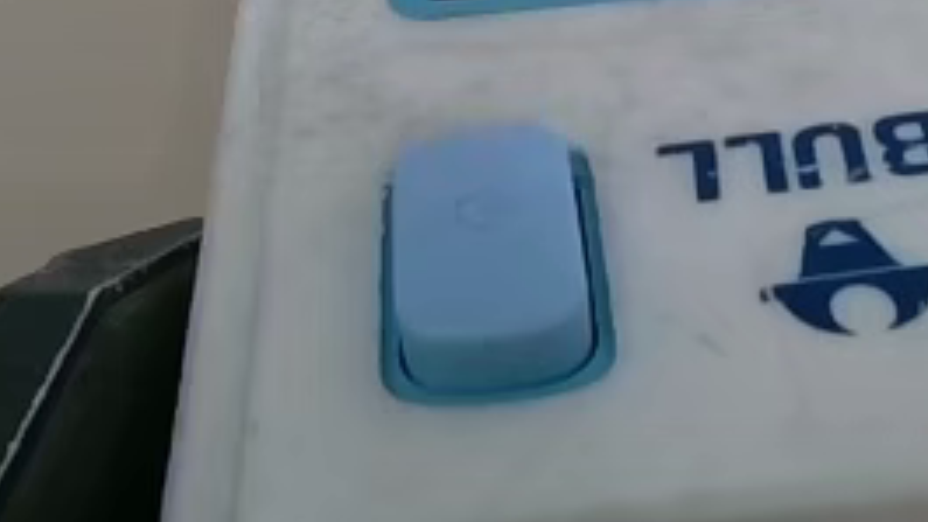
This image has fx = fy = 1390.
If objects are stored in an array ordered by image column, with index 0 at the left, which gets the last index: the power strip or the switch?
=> the power strip
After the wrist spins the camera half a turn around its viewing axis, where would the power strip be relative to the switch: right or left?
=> left
